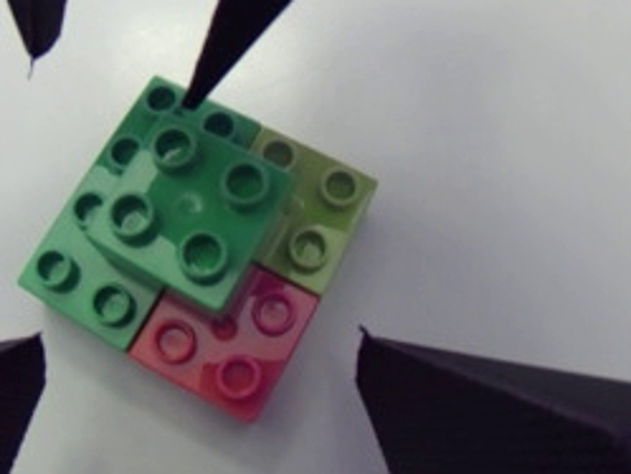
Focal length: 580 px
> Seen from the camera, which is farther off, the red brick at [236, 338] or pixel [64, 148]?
pixel [64, 148]
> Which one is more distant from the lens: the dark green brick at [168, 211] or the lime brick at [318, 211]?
lime brick
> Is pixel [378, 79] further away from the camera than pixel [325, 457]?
Yes.
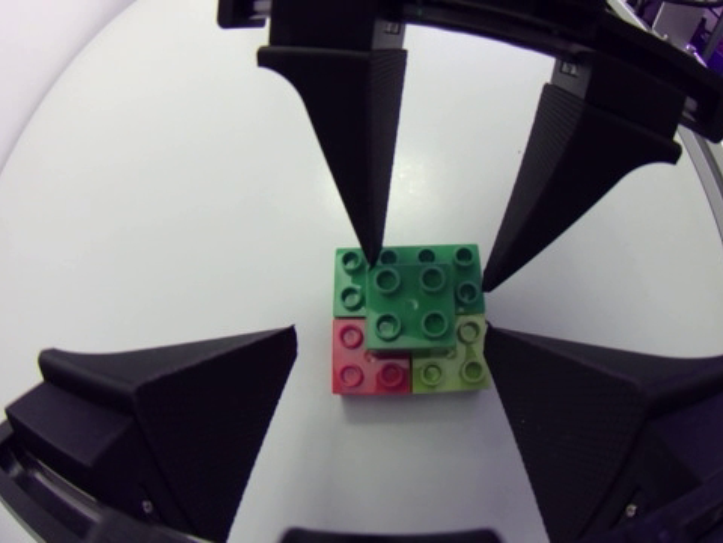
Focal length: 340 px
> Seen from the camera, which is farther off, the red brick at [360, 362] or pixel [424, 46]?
pixel [424, 46]
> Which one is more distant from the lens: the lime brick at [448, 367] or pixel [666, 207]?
pixel [666, 207]
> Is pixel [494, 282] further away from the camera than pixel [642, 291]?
No.
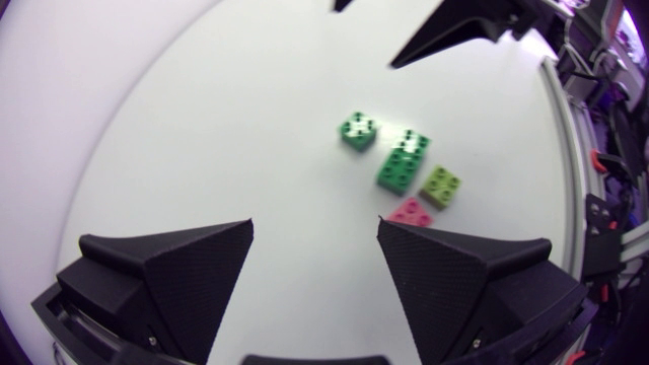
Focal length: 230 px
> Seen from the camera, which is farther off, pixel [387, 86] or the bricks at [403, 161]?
pixel [387, 86]
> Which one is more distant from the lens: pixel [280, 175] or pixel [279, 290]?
pixel [280, 175]
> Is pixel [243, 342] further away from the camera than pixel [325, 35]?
No.
